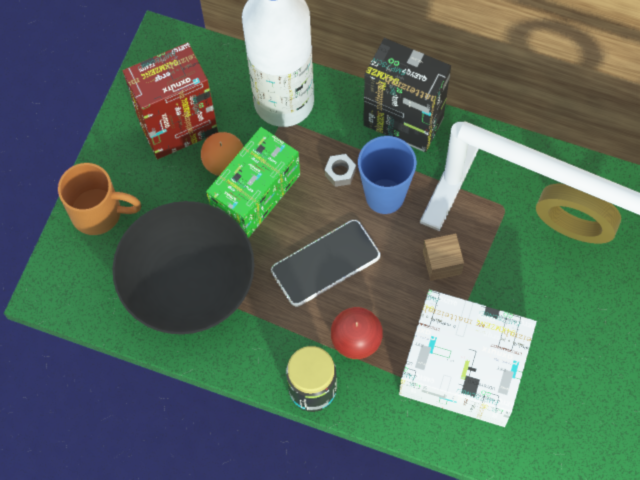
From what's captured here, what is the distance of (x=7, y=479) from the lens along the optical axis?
2719 mm

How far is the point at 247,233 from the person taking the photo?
1873 millimetres

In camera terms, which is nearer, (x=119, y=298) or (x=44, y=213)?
(x=119, y=298)

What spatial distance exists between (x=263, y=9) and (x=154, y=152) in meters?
0.320

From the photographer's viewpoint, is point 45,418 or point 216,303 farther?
point 45,418

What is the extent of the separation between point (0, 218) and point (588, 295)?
1518 mm

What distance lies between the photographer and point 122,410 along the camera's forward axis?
2767 mm

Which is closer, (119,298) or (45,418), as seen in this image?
(119,298)

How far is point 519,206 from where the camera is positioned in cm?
190.1

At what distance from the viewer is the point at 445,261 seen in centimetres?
182.5

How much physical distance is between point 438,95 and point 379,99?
0.285ft

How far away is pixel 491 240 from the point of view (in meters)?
1.882

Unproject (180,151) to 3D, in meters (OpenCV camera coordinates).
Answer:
(-0.201, -0.127, 1.943)

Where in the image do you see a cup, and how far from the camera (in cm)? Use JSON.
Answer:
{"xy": [386, 170], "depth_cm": 189.3}

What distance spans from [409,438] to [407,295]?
200mm

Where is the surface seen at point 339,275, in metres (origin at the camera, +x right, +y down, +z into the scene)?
(0.027, 0.049, 1.859)

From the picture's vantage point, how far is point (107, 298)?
1863mm

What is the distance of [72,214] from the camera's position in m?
1.841
